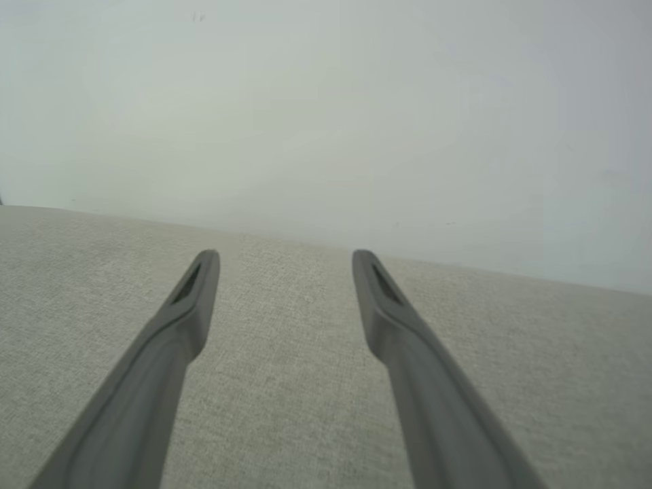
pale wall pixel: (324, 101)
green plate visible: no
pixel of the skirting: skirting not visible
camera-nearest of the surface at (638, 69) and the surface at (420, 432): the surface at (420, 432)
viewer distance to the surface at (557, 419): 7 in
